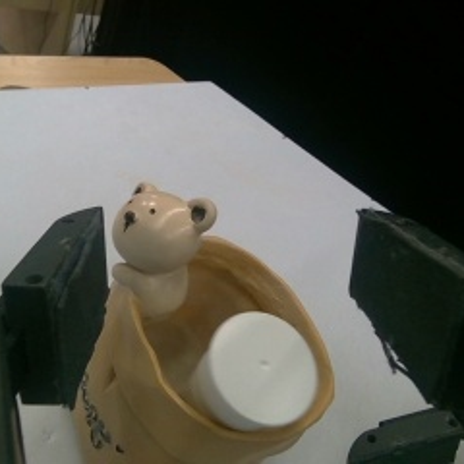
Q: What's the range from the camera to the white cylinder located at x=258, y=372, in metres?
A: 0.098 metres
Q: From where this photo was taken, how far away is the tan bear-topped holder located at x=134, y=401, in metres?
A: 0.117 metres
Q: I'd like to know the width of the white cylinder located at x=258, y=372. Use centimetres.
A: 2.7 centimetres
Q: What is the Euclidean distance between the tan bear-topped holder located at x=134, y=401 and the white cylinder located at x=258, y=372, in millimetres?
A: 39 millimetres
